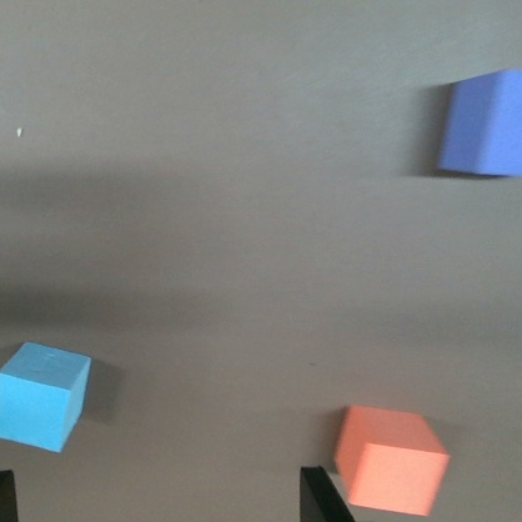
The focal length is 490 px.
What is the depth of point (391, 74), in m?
0.337
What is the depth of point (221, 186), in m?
0.372
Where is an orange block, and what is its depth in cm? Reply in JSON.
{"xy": [391, 458], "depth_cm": 37.4}
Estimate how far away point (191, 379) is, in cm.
42.8
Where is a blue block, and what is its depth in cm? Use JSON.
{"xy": [516, 124], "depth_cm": 28.8}
